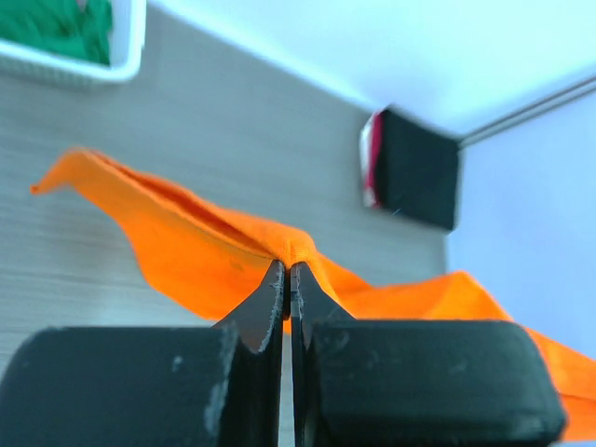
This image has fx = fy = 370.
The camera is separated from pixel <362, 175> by 79.5 cm.
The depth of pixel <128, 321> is 48.4 cm.
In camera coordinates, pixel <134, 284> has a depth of 49.9 cm.
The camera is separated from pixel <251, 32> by 67.3 cm.
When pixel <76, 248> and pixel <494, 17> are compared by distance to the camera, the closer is pixel <76, 248>.
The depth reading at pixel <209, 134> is 61.5 cm.
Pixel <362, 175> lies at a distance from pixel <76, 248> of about 55.3 cm.
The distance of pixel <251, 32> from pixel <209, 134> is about 22.3 cm.
